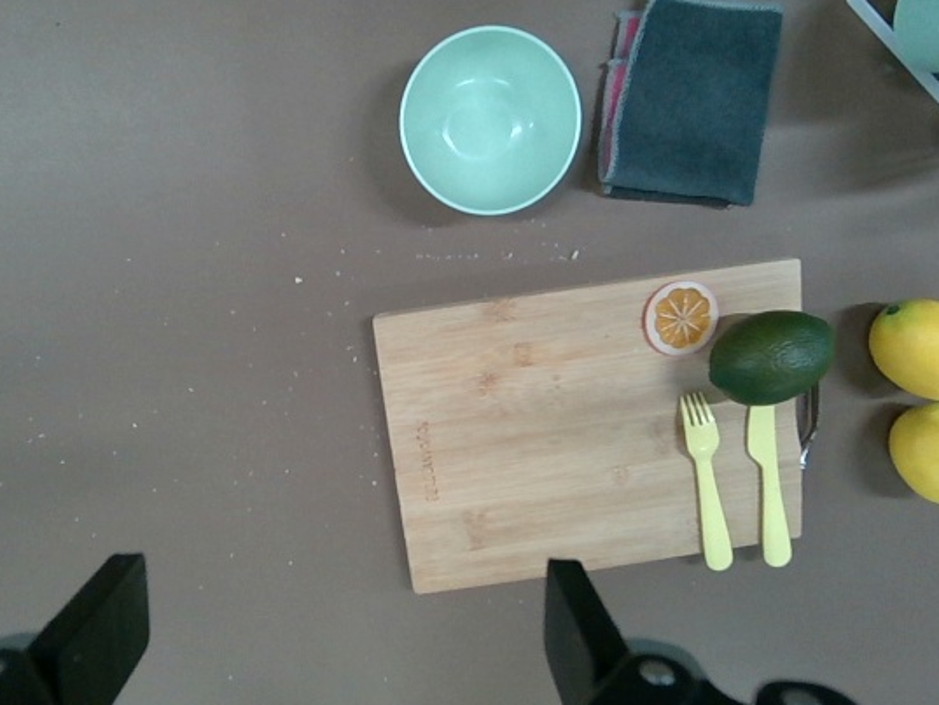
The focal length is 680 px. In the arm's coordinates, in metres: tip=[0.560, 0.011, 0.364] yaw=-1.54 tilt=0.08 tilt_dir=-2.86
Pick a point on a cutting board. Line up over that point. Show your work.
Cutting board: pixel (535, 420)
Spot straight below the gripper: (369, 316)
Offset right in the image ≈ 0.129 m
Offset up in the image ≈ -0.082 m
Image right, in the arm's axes = (cos(yaw), sin(yaw)) = (cos(-1.54), sin(-1.54)) = (0.031, -1.000)
Image up, in the arm's axes = (-sin(yaw), cos(yaw)) = (1.000, 0.031)
Move = offset right × image right + offset up × image up = 0.129 × (0.031, -1.000) + (-0.082) × (1.000, 0.031) = (-0.078, -0.132) m
Target = tip + move = (0.560, 0.011) + (-0.078, -0.132) = (0.482, -0.121) m
Length of the move = √((-0.078)² + (-0.132)²) = 0.153 m
Lined up before moving (within 0.02 m)? 0.153 ≥ 0.02, so no
